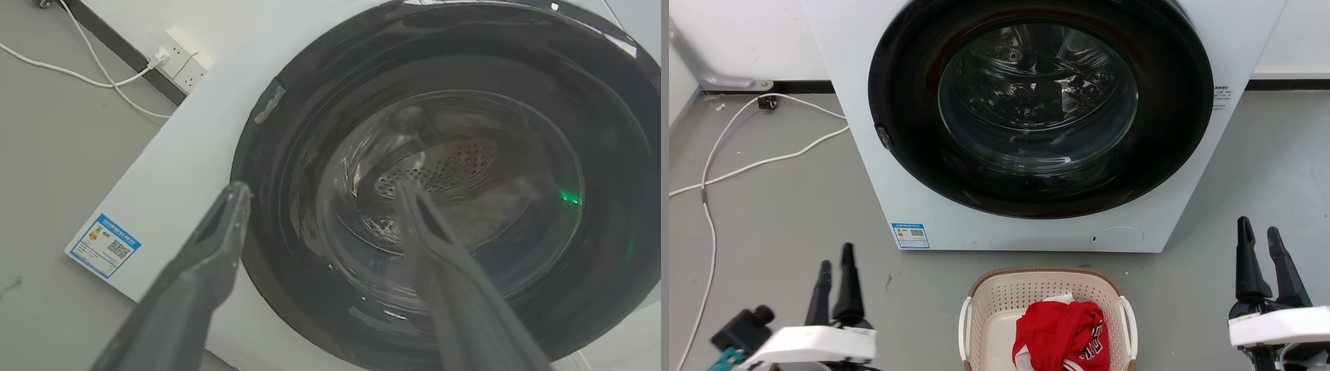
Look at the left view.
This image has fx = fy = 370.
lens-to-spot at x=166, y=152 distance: 0.458 meters
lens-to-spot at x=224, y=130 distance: 0.433 meters
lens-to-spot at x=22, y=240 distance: 0.565 meters
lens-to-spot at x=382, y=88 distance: 0.379 meters
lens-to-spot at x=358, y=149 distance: 0.446 meters
